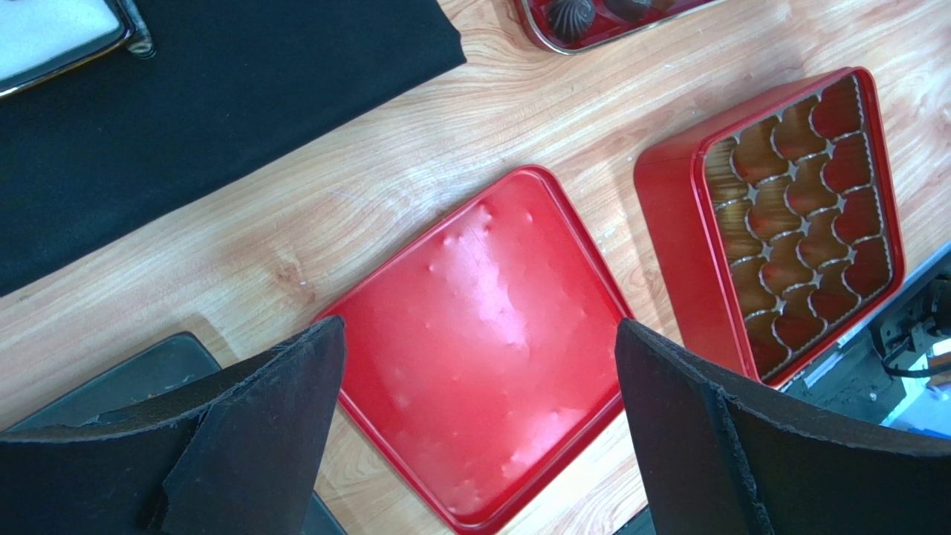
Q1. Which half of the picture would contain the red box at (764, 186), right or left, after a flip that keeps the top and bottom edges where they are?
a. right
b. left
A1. b

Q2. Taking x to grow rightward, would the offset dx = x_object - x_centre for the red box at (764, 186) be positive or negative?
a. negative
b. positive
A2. b

